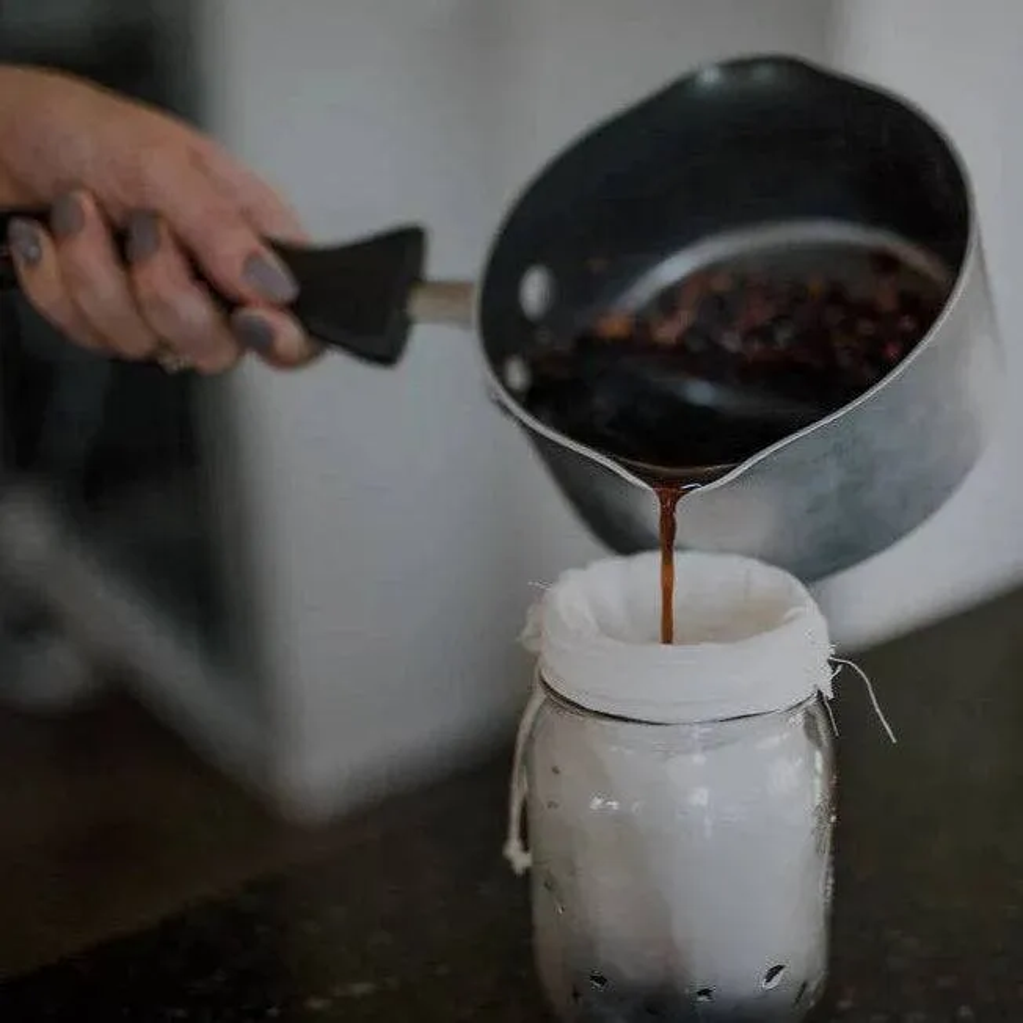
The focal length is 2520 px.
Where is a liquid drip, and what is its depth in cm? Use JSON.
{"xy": [667, 556], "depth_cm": 76.7}
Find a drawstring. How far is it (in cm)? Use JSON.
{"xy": [521, 782], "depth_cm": 79.9}
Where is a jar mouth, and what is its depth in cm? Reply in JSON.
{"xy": [688, 722], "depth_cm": 72.1}
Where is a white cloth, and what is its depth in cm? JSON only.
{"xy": [708, 650], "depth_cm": 71.7}
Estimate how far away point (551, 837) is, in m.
0.771
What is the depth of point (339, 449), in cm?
116.8
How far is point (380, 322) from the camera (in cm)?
84.3
